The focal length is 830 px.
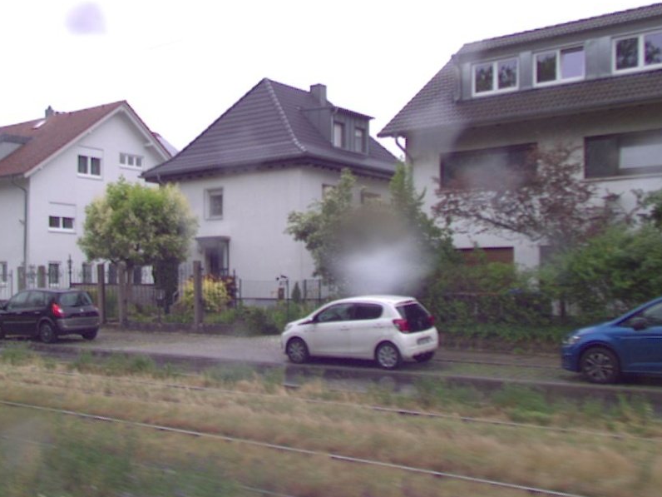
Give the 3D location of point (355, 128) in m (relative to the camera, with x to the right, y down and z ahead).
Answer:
(1.04, -5.37, 38.77)

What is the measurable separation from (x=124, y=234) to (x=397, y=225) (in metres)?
12.4

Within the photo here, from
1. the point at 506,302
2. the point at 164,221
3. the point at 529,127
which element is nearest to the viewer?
the point at 506,302

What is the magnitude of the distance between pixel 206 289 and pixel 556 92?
12.7 metres

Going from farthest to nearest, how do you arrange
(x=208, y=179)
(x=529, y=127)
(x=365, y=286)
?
1. (x=208, y=179)
2. (x=529, y=127)
3. (x=365, y=286)

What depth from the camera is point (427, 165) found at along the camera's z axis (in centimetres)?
2719

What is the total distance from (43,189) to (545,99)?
2544cm

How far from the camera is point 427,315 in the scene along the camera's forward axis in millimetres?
18218

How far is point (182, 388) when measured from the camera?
43.8 ft

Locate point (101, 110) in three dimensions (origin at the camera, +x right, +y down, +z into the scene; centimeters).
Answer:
(-1243, -727, 4404)

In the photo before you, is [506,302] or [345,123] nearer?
[506,302]

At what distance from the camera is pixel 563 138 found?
24.8 meters

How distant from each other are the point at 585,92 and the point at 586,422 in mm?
15898

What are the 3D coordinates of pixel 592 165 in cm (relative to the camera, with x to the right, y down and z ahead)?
(723, -226, 2441)

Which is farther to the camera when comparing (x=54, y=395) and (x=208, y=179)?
(x=208, y=179)

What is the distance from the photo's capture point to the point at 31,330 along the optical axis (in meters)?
24.1

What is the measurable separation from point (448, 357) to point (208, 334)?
821cm

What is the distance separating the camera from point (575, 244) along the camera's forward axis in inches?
784

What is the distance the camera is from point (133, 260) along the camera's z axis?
99.6 feet

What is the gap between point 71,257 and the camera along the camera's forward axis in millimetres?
41384

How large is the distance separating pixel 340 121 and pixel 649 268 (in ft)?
71.6

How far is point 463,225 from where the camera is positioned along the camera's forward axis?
86.4 ft

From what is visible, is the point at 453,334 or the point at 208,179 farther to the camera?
the point at 208,179
